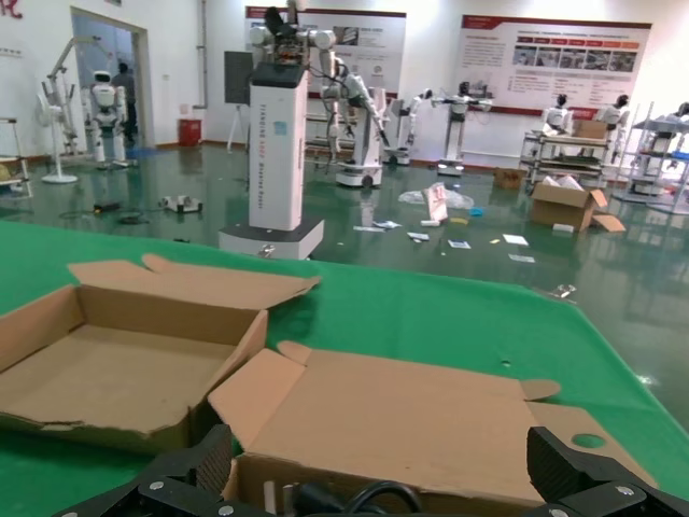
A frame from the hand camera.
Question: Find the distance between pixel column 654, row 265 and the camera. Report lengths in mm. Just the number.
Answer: 3537

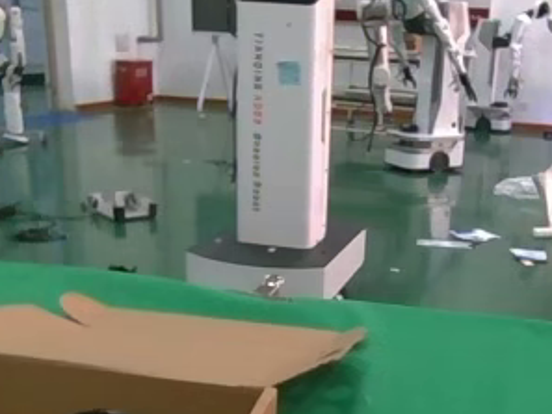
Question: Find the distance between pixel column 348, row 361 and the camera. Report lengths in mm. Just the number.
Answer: 647

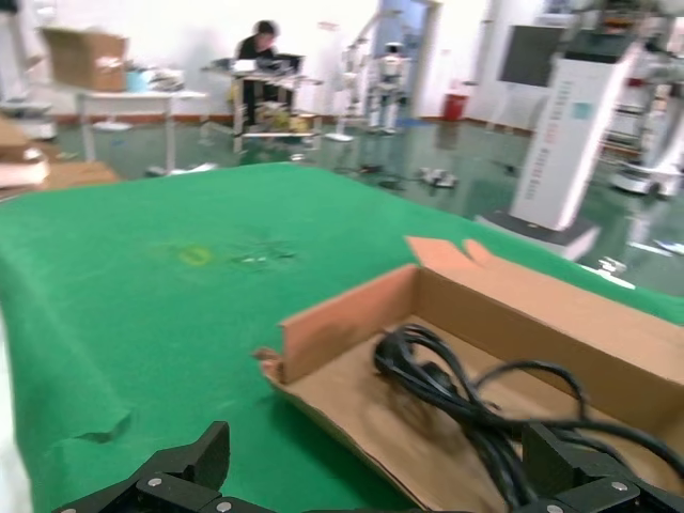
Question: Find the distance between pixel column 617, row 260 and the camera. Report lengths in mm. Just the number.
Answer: 2884

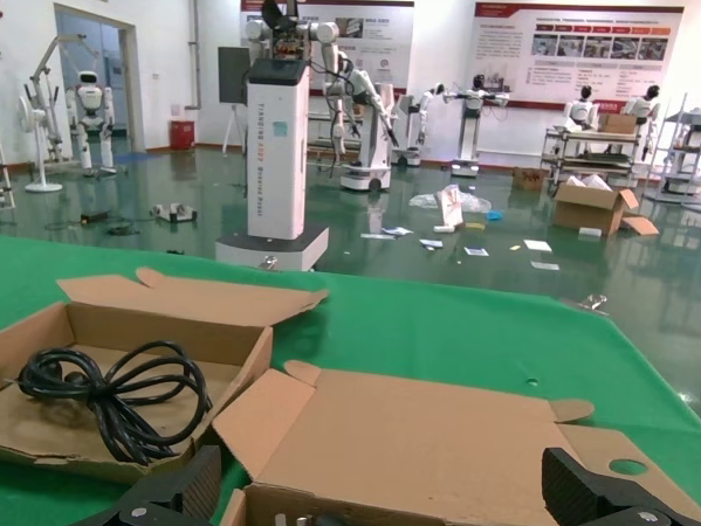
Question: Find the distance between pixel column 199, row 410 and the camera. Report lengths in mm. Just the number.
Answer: 392

